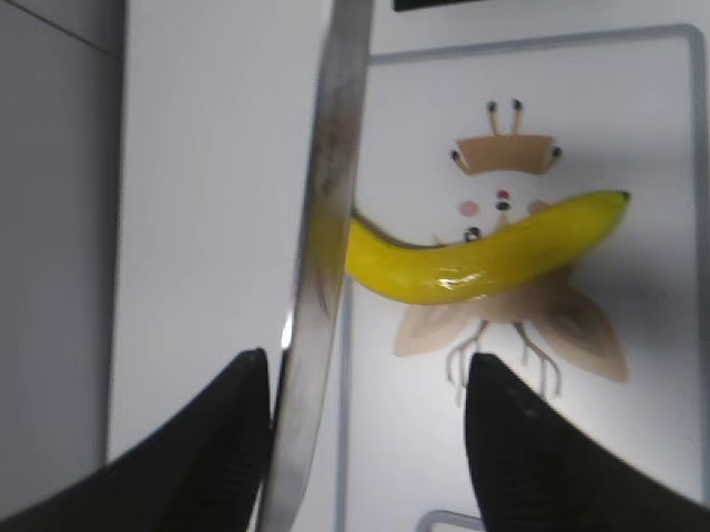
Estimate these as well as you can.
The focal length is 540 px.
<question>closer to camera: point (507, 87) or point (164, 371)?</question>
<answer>point (507, 87)</answer>
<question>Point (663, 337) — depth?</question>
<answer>31.1 centimeters</answer>
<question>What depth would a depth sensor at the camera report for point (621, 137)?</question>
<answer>32.5 centimeters</answer>
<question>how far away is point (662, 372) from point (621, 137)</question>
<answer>13.8 centimeters</answer>
